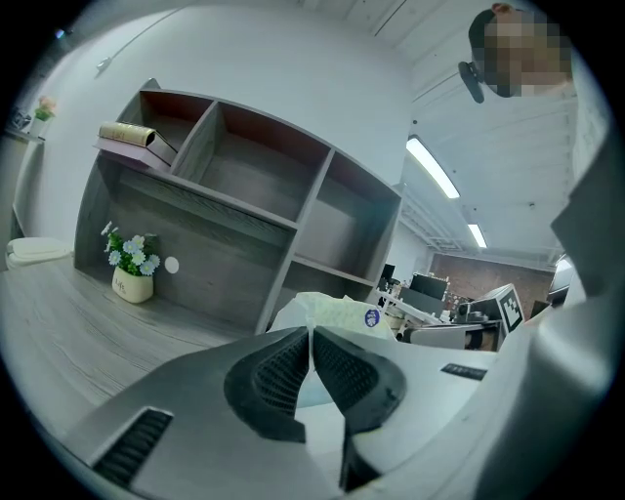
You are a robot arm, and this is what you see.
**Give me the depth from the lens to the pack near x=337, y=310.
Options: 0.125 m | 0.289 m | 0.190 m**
0.125 m

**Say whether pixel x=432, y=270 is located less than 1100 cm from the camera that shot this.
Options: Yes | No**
Yes

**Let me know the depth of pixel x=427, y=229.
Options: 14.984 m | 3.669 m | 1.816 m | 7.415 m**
3.669 m

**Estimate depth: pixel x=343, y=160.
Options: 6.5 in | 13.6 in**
13.6 in

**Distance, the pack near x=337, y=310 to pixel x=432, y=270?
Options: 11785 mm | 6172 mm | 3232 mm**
6172 mm

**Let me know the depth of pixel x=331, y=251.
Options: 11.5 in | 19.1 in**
19.1 in

